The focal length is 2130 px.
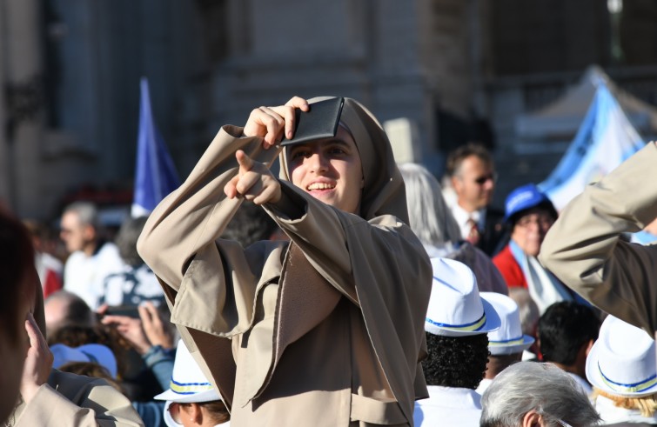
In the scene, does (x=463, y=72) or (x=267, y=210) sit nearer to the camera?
(x=267, y=210)

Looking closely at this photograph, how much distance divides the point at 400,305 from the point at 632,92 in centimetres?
2943

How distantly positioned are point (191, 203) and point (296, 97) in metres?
0.51

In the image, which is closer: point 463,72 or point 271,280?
point 271,280

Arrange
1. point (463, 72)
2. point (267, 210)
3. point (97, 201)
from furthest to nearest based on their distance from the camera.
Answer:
point (463, 72), point (97, 201), point (267, 210)

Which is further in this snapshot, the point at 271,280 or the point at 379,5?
the point at 379,5

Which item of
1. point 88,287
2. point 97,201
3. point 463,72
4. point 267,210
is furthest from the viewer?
point 463,72

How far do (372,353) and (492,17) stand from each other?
35390 mm

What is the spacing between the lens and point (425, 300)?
5650mm

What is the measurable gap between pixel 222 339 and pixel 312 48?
26.9m

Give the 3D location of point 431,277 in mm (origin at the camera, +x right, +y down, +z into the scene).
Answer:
(275, 173, 5702)

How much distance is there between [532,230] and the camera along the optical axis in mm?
11062

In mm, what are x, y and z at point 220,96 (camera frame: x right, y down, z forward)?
(-1682, -1817, 33144)

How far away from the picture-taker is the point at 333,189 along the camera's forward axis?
5.81 meters

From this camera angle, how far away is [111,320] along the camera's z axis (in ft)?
29.6

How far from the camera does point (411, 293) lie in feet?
18.3

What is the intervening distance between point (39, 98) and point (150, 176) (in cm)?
1613

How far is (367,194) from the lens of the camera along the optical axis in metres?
6.05

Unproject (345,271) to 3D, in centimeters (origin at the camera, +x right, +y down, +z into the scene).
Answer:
(4, 15, 534)

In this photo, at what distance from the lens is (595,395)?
721 cm

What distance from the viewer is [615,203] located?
5.48 meters

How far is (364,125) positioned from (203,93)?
2964cm

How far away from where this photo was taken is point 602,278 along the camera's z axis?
5603 mm
